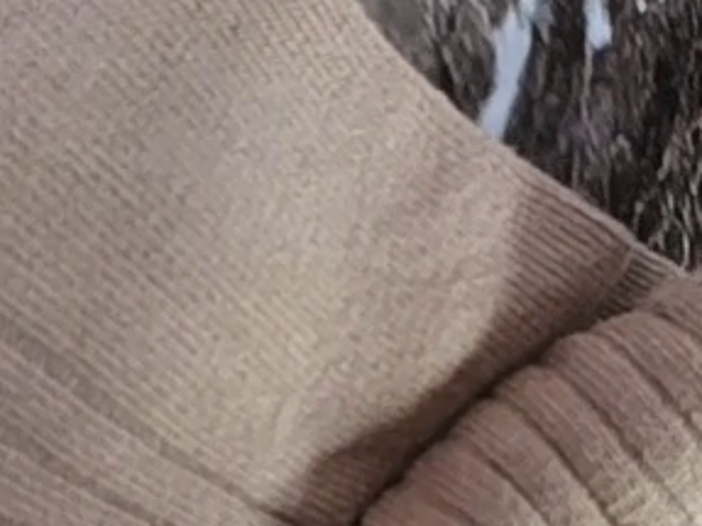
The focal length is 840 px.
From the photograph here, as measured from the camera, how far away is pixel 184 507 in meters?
0.072

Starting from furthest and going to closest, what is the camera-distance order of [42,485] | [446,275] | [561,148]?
[561,148]
[446,275]
[42,485]

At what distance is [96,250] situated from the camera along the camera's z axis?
63 millimetres

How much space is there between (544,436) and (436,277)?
0.019 m

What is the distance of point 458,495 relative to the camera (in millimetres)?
77

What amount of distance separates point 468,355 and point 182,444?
0.032 metres

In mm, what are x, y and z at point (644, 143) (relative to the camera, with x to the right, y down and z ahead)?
(43, -18, 118)

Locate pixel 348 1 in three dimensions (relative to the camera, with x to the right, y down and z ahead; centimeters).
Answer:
(0.0, -2.4, 7.4)

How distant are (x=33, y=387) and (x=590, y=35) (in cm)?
8.3

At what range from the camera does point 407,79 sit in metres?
0.079

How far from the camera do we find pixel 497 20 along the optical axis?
0.312 ft

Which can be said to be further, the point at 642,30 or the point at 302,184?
the point at 642,30

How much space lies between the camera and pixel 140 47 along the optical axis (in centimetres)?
6.3

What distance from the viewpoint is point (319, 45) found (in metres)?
0.073

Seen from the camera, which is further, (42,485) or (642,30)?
(642,30)

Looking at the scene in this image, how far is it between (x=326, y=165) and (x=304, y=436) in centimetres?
2.5

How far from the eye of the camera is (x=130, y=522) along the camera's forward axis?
2.70 inches

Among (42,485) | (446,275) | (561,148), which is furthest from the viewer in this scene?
(561,148)

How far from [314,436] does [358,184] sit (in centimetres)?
2.4

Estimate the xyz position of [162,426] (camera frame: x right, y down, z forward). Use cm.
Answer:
(-1.6, 1.4, 6.9)

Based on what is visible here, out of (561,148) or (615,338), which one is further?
(561,148)

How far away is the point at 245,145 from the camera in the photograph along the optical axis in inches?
2.76

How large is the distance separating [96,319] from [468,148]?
0.134 feet
